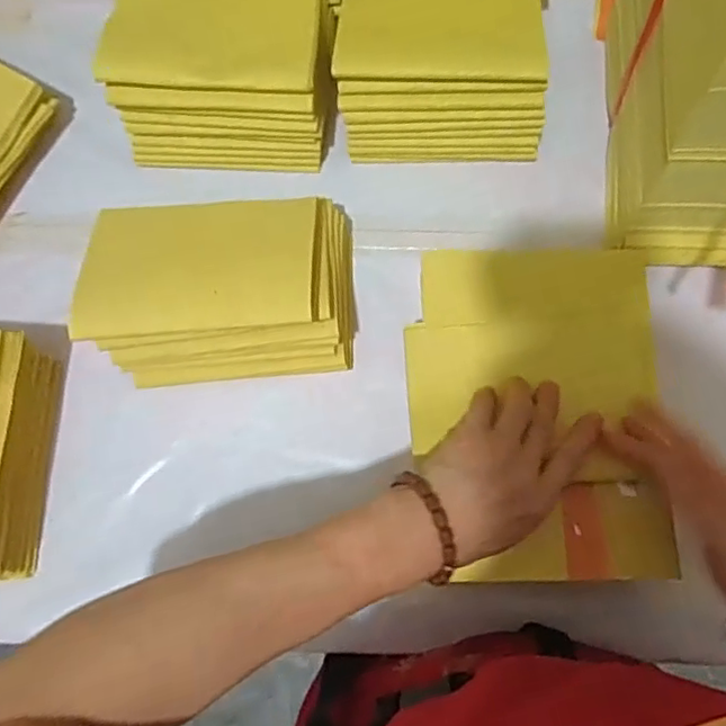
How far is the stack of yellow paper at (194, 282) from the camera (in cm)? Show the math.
Opposite edges: (71, 301), (353, 285)
Real size ≈ 21.0 cm
Apparent size = √((353 - 71)² + (301 - 285)²) = 282 px
Focal length ≈ 660 px
Distance = focal length · real size / apparent size = 660 · 21.0 / 282 = 49.1 cm
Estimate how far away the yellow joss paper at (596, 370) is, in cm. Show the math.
Opposite edges: (541, 249), (541, 583)
Real size ≈ 22.9 cm
Apparent size = 583 - 249 = 334 px
Distance = focal length · real size / apparent size = 660 · 22.9 / 334 = 45.3 cm
